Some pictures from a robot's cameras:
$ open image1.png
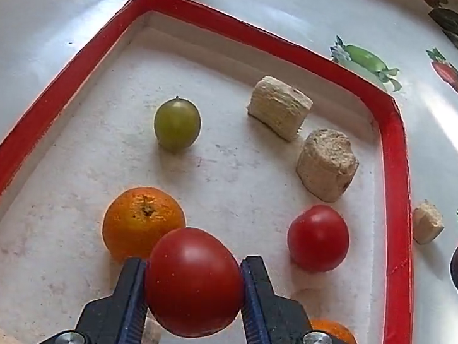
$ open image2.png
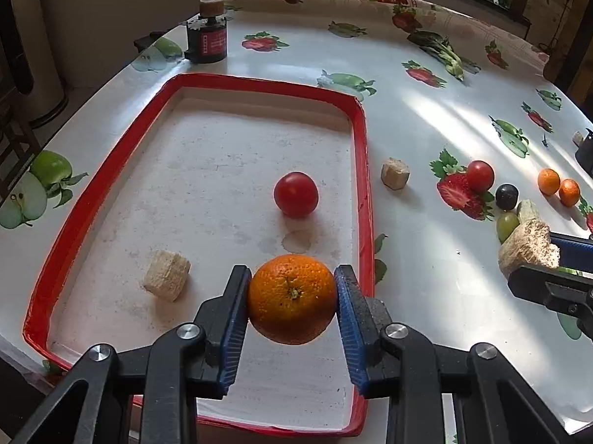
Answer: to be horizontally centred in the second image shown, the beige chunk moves right.
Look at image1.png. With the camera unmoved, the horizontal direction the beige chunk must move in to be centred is left.
